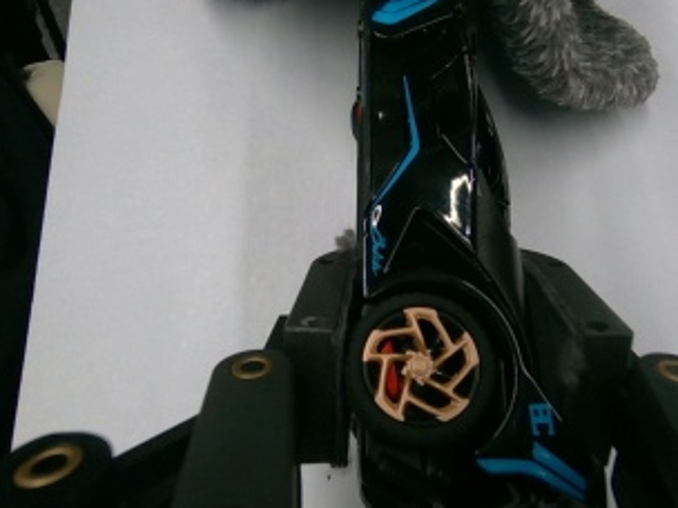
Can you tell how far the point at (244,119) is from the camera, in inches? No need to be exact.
Roughly 7 in from the viewpoint.
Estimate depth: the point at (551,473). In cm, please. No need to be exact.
Maybe 6 cm.
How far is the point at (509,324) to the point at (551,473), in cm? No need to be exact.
Roughly 2 cm in a straight line.
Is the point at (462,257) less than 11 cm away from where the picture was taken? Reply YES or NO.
YES
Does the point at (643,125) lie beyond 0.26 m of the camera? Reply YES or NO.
NO
